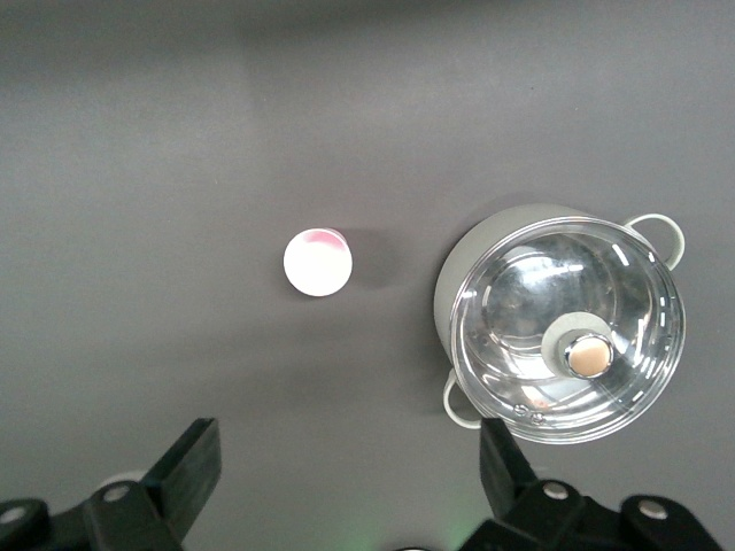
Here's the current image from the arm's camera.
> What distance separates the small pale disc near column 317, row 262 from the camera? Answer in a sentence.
The small pale disc near column 317, row 262 appears at a camera distance of 52.4 centimetres.
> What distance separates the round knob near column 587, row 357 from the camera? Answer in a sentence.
The round knob near column 587, row 357 appears at a camera distance of 40.8 centimetres.
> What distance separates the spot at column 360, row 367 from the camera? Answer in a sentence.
The spot at column 360, row 367 appears at a camera distance of 61.2 centimetres.
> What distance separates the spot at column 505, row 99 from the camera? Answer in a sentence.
The spot at column 505, row 99 appears at a camera distance of 53.3 centimetres.
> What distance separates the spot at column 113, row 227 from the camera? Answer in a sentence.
The spot at column 113, row 227 appears at a camera distance of 57.2 centimetres.
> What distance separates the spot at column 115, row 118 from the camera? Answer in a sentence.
The spot at column 115, row 118 appears at a camera distance of 54.2 centimetres.
